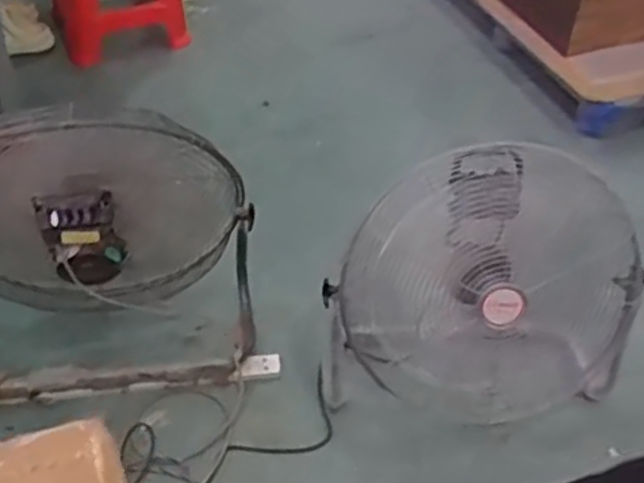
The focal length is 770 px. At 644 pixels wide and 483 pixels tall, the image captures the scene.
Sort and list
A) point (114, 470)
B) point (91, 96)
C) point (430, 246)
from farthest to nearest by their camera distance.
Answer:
point (91, 96), point (430, 246), point (114, 470)

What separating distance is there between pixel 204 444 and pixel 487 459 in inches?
18.85

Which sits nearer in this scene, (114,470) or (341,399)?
(114,470)

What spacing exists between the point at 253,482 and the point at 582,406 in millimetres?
567

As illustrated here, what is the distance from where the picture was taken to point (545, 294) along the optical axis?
1224mm

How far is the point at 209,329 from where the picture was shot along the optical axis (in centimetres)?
149.9

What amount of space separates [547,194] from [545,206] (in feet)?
0.063

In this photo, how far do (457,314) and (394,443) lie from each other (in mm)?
245

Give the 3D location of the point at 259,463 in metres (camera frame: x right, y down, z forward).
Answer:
(-0.109, 0.382, 1.332)

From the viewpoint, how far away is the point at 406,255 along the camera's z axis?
122.4cm

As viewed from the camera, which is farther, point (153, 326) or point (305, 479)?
point (153, 326)

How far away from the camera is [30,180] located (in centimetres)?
122.7

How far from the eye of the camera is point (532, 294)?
1209 millimetres

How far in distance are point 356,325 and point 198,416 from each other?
32.9 centimetres

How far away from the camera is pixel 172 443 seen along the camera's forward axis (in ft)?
4.389

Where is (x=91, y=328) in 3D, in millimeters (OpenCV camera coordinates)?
(-456, 172, 1493)

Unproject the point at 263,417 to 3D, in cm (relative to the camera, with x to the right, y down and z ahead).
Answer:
(-10.8, 31.8, 139.8)

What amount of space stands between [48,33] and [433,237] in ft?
4.573

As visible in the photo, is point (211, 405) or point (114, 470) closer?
point (114, 470)

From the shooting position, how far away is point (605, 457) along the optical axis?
133.9 cm

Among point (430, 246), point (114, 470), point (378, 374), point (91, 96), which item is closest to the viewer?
point (114, 470)

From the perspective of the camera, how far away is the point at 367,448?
4.412ft

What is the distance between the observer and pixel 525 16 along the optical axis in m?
2.249
